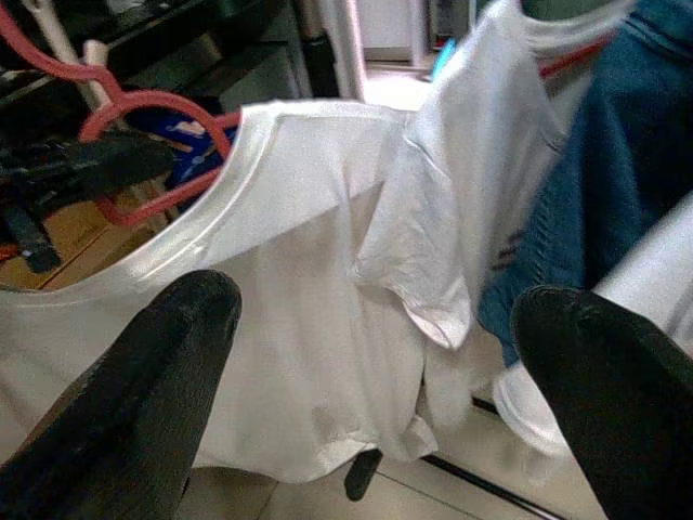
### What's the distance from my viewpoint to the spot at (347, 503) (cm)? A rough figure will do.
Roughly 88 cm.

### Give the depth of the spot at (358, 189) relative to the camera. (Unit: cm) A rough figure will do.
Roughly 37 cm.

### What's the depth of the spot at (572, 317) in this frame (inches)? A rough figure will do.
Roughly 3 in.

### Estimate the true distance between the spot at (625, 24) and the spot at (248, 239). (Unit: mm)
Roughly 278 mm.

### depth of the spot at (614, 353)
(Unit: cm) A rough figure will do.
Roughly 7 cm.

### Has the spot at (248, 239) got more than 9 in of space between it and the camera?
Yep.

